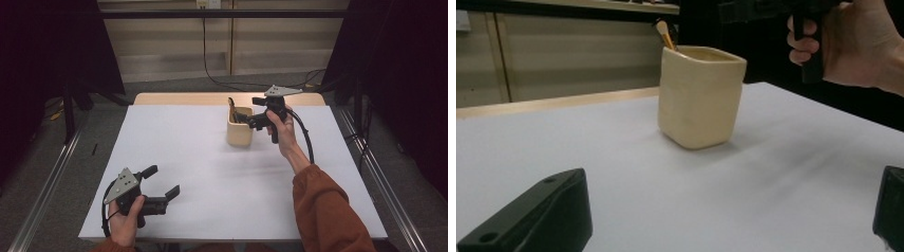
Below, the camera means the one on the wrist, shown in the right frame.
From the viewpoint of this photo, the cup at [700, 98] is 33 cm away.
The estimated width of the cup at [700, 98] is 10 cm.
